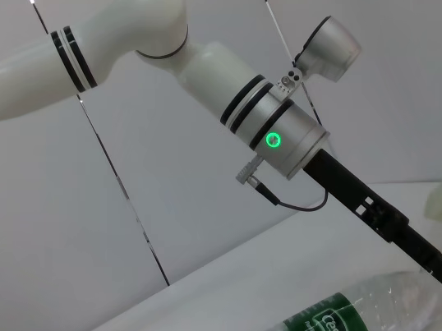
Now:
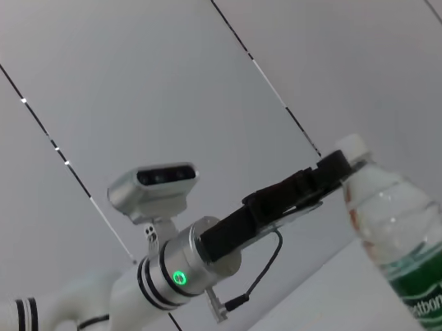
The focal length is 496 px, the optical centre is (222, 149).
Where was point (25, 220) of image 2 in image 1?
[17, 120]
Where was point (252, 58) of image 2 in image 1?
[267, 1]
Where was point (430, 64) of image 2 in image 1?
[441, 36]
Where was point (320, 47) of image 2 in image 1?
[338, 0]
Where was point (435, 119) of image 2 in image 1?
[433, 91]
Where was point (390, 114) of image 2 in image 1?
[391, 80]
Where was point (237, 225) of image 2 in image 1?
moved
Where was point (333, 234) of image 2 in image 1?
[311, 186]
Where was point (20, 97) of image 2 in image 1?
out of view
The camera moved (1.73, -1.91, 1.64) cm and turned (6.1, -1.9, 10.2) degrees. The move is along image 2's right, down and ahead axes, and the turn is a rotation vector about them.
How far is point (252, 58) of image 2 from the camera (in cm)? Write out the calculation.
Same point in image 1: (267, 1)
Lens distortion: small
Corrected for the turn = (267, 1) rotated by (-6.1, 1.9, -10.2) degrees = (260, 49)
Parallax in y = 49 - 58 = -9 px, too small to triangulate
Depth ≈ 94.5 cm
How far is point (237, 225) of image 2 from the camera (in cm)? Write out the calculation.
Same point in image 1: it moved, so can't triangulate
Depth ≈ 39.9 cm
